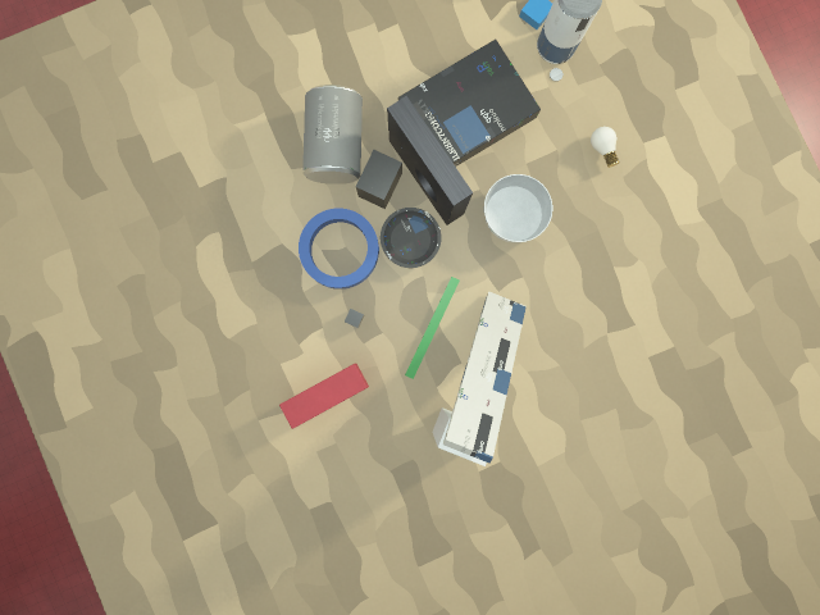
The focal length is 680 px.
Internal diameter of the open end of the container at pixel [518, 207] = 3.4 inches
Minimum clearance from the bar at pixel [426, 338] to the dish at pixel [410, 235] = 1.4 inches
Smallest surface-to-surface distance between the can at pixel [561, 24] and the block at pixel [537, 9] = 0.3 inches
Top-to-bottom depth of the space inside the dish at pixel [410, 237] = 0.7 inches
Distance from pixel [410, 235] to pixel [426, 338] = 5.5 inches
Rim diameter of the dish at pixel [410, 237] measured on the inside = 2.8 inches
